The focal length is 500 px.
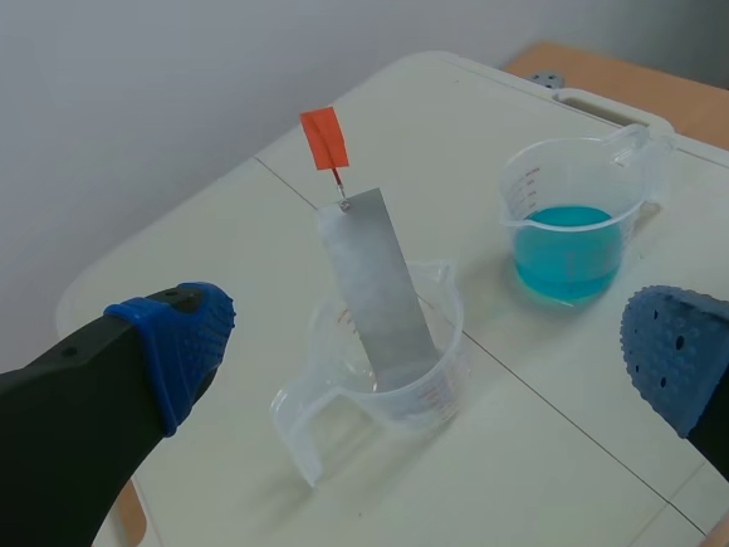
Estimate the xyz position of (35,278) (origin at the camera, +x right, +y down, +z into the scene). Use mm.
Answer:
(-444, 7, 678)

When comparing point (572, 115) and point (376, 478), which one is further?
point (572, 115)

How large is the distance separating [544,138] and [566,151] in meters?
0.14

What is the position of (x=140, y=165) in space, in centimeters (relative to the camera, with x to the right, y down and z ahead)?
(-30.5, -14.7, 68.5)

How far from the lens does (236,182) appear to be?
580 millimetres

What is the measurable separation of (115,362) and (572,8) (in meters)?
1.16

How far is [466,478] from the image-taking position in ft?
0.99

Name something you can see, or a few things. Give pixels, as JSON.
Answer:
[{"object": "plate", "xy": [378, 291]}, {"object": "beaker", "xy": [404, 379]}]

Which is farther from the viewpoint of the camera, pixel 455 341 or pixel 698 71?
pixel 698 71

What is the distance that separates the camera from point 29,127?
592mm

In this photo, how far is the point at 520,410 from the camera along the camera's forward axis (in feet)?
1.05

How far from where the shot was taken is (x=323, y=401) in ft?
1.02

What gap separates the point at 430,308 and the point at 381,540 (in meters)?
0.17

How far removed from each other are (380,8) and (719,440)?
2.680 ft

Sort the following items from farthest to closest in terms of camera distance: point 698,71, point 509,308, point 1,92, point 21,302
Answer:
point 698,71, point 21,302, point 1,92, point 509,308

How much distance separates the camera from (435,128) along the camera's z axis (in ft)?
1.77

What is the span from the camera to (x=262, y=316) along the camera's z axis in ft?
1.44

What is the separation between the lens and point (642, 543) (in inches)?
9.96
